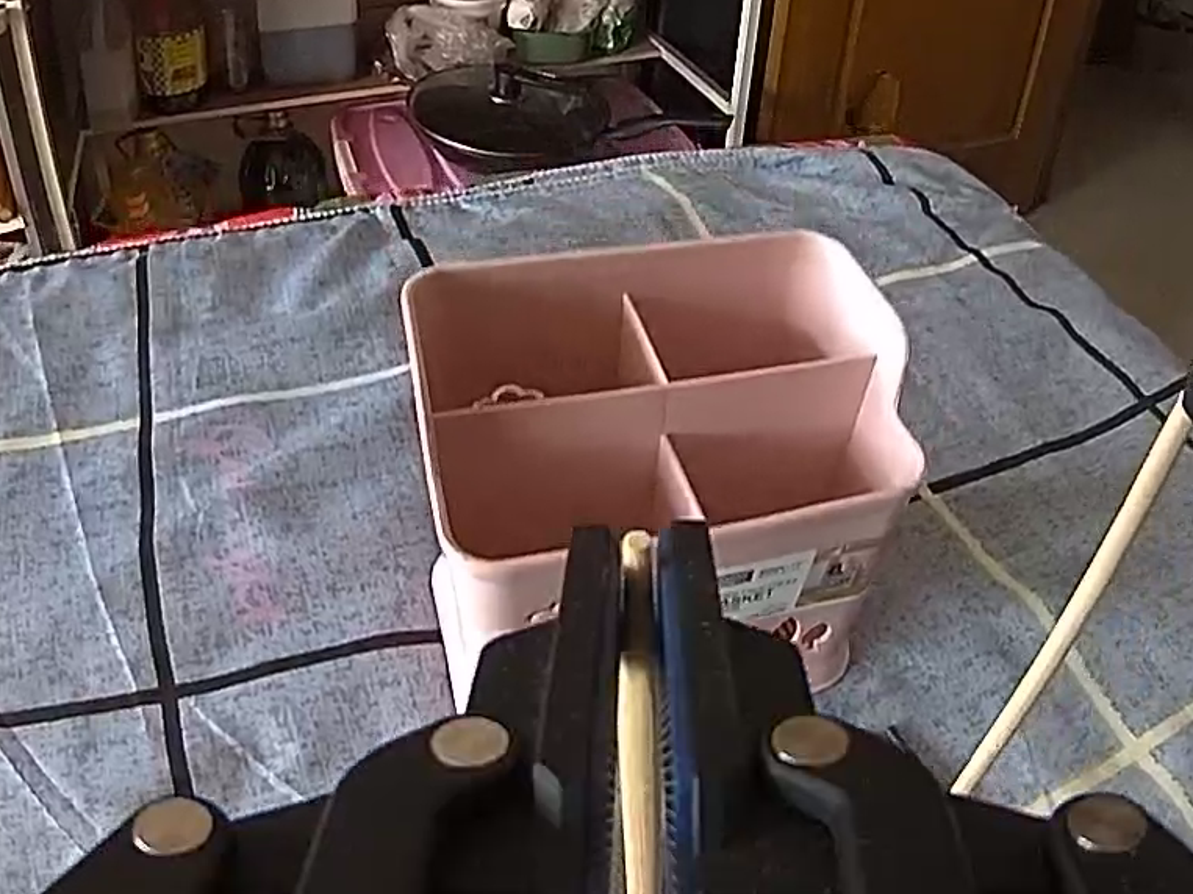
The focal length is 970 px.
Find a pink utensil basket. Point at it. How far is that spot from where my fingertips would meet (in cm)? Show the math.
Where the fingertips would meet: pixel (629, 554), depth: about 13.1 cm
Pink utensil basket: pixel (720, 382), depth: about 29.4 cm
Ahead = object depth - fingertip depth = 29.4 - 13.1 = 16.3 cm
Right of the fingertips: about 2.7 cm
Down from the fingertips: about -1.1 cm
Straight-line distance = sqrt(ahead^2 + right^2 + down^2) = sqrt(16.3^2 + 2.7^2 + (-1.1)^2) = 16.6 cm
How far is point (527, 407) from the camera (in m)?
0.28
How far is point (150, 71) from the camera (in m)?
1.32
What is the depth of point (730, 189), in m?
0.61
